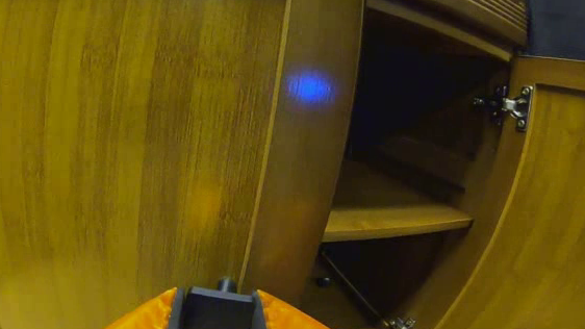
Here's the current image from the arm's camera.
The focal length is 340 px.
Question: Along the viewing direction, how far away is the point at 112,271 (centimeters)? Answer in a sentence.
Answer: Looking through the camera, the point at 112,271 is about 16.2 centimeters away.

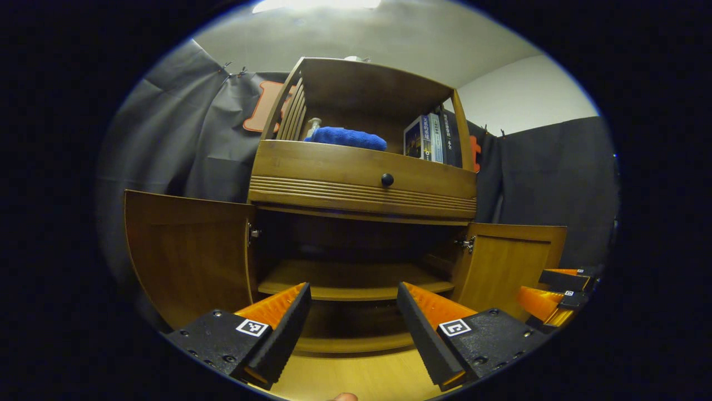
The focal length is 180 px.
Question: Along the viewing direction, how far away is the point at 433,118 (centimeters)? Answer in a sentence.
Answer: Looking through the camera, the point at 433,118 is about 51.9 centimeters away.

